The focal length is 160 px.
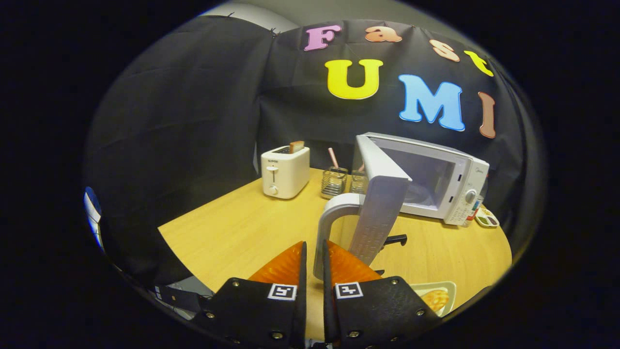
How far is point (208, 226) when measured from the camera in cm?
34.7

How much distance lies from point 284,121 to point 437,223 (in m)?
0.913

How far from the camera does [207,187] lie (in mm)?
701

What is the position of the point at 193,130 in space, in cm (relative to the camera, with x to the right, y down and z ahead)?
(-57.3, -27.1, 54.6)

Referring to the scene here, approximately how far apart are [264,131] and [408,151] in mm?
841

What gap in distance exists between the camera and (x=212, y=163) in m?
0.700

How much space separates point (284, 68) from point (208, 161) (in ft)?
2.531

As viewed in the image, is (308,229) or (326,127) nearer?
(308,229)

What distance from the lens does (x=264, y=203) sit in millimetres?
486

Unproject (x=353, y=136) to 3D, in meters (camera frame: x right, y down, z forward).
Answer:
(0.190, -0.251, 0.740)

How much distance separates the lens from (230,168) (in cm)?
80.8

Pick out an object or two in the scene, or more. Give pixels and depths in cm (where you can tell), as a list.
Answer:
- microwave (435, 179): 43.2 cm
- door handle (325, 232)

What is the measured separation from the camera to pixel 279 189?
0.492 metres

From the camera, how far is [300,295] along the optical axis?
0.208ft

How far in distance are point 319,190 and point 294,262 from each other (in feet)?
1.607

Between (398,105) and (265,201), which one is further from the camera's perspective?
(398,105)

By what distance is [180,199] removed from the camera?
562mm

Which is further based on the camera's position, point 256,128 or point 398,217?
point 256,128
